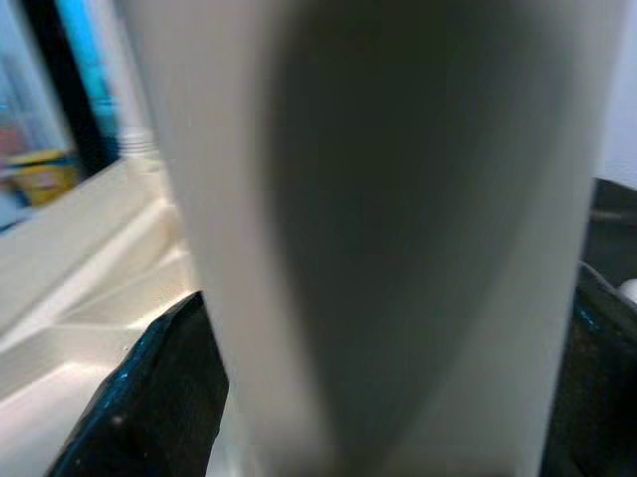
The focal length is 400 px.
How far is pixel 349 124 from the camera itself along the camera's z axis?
37 millimetres

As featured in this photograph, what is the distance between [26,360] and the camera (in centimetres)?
23.5

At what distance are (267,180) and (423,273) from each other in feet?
0.063

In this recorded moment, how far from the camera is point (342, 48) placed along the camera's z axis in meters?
0.036

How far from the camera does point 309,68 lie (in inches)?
1.45

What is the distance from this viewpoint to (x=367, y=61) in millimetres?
36

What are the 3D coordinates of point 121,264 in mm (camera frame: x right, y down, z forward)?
(-159, 25, 324)

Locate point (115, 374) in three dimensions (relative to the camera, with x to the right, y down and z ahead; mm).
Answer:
(-30, 21, 60)

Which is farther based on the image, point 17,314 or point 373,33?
point 17,314

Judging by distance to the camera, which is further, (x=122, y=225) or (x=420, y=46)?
(x=122, y=225)

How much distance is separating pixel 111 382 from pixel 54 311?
0.258 meters

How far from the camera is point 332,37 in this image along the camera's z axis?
36 mm

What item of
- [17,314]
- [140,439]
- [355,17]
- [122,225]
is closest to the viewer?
[355,17]

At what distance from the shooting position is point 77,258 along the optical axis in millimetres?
322

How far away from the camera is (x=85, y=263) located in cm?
31.7

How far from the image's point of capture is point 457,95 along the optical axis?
3.8 cm

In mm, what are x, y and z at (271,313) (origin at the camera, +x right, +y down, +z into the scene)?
(-6, 10, 48)

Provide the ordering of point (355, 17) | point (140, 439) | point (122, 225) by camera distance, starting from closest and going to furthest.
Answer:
point (355, 17), point (140, 439), point (122, 225)

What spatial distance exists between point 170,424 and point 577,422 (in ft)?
0.215

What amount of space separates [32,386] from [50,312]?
0.185 feet

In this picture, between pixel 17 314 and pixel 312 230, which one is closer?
pixel 312 230

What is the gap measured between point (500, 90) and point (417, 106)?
0.040ft

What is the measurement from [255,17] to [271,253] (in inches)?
0.93
